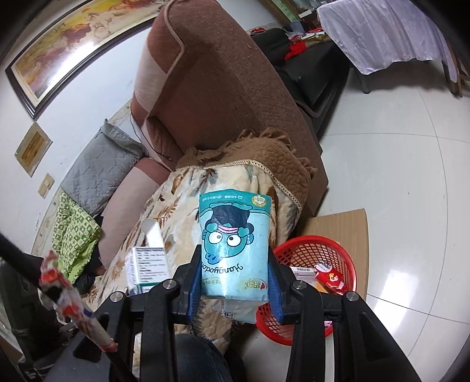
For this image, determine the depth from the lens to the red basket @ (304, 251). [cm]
About 35.7 centimetres.
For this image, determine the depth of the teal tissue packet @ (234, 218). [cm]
About 11.2 centimetres.
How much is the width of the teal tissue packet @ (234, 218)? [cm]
About 4.0 centimetres.
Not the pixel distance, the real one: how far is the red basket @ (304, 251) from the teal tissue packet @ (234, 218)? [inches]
About 12.0 inches.
